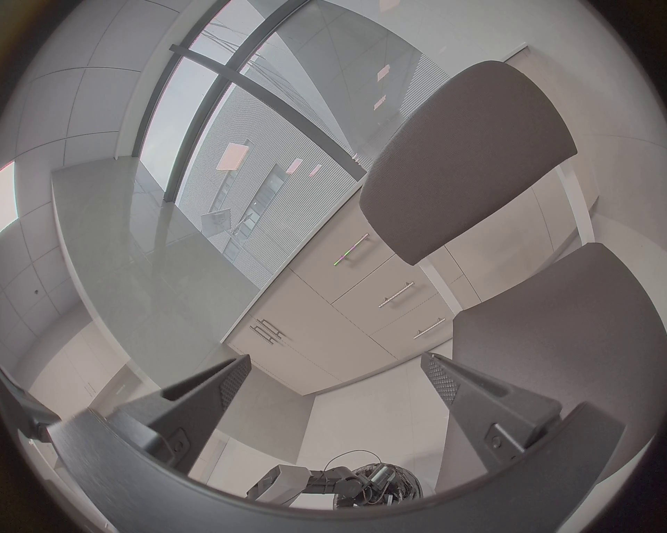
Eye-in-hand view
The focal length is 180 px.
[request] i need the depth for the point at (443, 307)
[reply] About 61.0 centimetres.
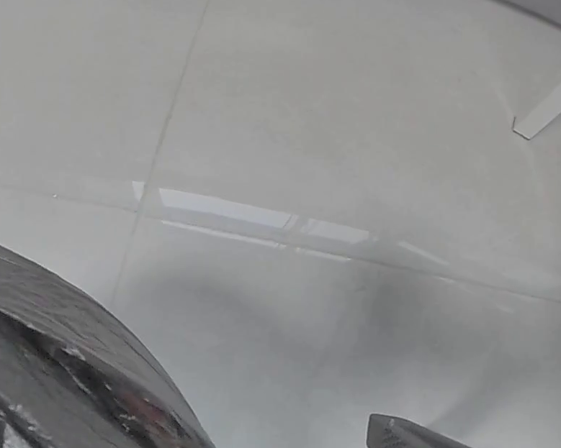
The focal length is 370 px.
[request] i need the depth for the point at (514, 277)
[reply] About 36.9 centimetres.
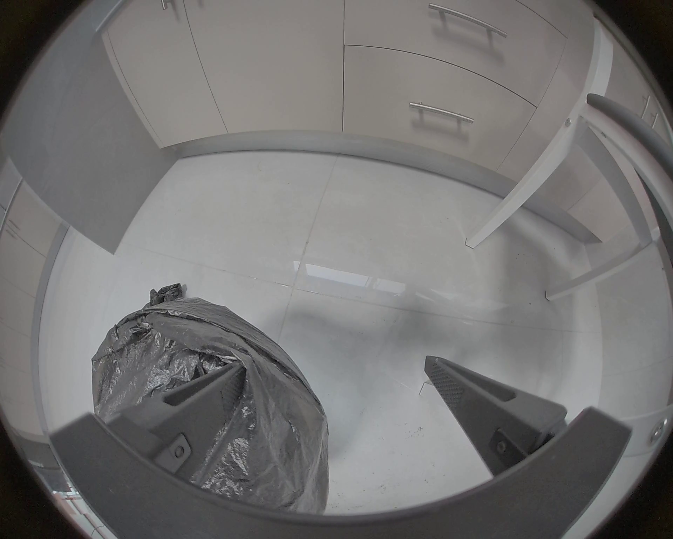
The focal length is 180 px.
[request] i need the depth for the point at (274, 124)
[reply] About 41.7 centimetres.
